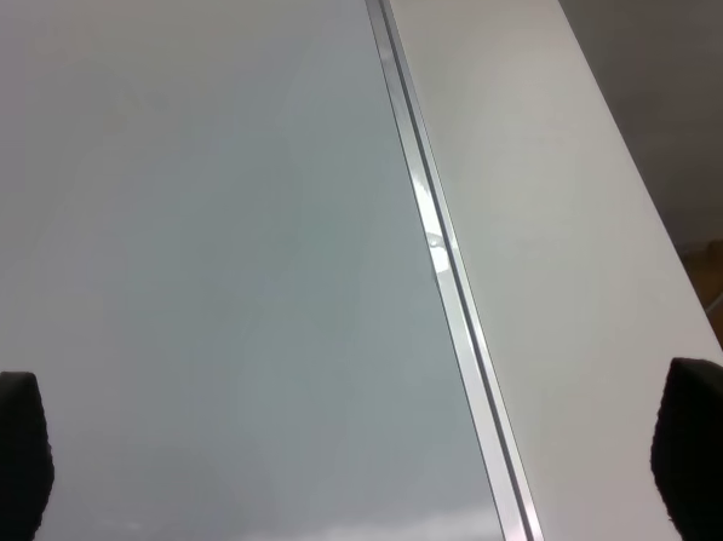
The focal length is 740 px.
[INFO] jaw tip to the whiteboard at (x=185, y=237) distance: 34.9 cm.
